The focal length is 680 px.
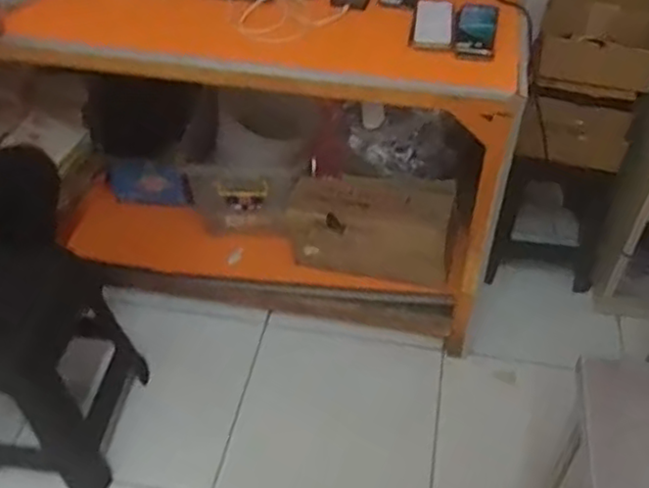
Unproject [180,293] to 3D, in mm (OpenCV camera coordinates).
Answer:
(-381, 131, 1869)

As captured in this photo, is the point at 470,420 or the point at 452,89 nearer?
the point at 452,89

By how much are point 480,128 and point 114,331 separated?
995mm

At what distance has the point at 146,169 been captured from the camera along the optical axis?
194.7cm

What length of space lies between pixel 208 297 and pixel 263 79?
782 mm

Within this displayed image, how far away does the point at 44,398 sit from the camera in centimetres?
164.2

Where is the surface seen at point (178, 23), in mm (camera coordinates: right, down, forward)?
(-295, -450, 1408)

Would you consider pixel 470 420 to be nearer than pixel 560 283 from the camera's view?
Yes

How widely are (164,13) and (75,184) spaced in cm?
70.0

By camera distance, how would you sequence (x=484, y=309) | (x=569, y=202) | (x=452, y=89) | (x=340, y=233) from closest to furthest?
(x=452, y=89), (x=340, y=233), (x=569, y=202), (x=484, y=309)

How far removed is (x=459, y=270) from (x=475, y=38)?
59.5 centimetres

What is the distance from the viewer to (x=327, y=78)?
1270 mm

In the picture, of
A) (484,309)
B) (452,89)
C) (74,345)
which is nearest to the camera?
(452,89)

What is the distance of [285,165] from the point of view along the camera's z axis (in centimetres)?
182.7

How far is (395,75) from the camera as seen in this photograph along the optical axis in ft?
4.258

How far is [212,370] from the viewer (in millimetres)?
1883

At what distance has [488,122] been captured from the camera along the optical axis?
1295 mm

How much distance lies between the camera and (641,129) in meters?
1.516

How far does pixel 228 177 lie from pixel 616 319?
118.7 centimetres

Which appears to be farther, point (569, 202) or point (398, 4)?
point (569, 202)

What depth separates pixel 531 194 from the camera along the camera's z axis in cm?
200.1

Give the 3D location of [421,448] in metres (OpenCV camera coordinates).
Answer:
(0.241, 0.505, 1.697)

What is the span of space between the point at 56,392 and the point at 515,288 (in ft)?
4.335
